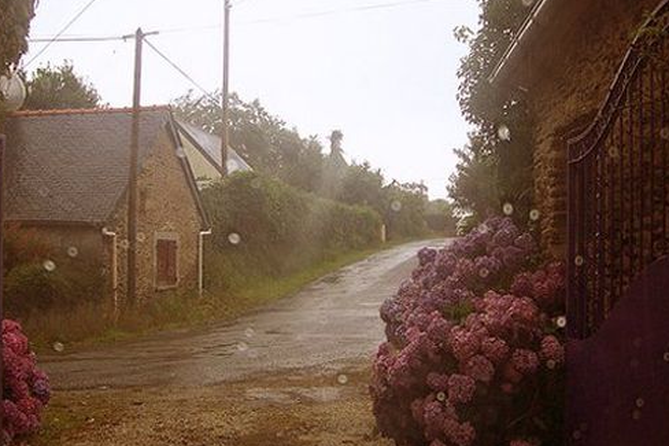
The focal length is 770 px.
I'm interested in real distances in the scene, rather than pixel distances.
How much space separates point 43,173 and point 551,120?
15.9 meters

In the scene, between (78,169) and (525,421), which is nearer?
(525,421)

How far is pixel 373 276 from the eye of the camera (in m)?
26.3

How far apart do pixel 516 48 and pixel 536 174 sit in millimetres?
1544

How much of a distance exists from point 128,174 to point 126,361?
28.7 feet

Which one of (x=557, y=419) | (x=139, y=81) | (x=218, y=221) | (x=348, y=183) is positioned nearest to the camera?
(x=557, y=419)

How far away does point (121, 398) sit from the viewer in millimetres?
8527

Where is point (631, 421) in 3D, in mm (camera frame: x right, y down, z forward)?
(1511, 1013, 3983)

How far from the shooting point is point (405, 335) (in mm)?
6450

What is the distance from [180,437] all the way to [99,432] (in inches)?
30.1

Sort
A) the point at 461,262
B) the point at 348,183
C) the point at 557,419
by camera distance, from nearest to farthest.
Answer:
1. the point at 557,419
2. the point at 461,262
3. the point at 348,183

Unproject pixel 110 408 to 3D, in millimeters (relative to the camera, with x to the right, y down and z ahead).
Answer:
(-2335, 1928, 7950)

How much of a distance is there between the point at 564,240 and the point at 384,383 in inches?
97.5

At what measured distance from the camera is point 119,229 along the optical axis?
1854 cm

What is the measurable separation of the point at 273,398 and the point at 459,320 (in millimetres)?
2914

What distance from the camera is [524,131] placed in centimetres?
1063

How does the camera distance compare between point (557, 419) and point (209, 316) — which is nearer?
point (557, 419)

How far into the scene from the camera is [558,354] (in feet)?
17.2

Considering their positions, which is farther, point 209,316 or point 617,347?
point 209,316

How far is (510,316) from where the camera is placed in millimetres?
5554

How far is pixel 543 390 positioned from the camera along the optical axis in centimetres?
530

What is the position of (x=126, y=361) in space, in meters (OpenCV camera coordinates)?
(-3.18, 2.12, 11.69)

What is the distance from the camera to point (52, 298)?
1618 centimetres
